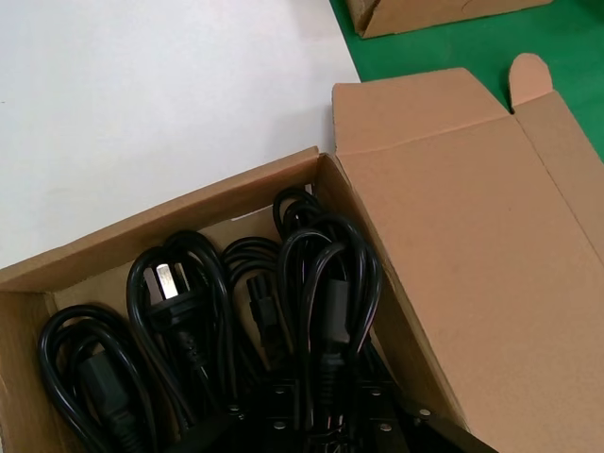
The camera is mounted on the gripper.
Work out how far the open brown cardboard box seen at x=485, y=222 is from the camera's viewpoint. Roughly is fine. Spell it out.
Two hundred thirty millimetres
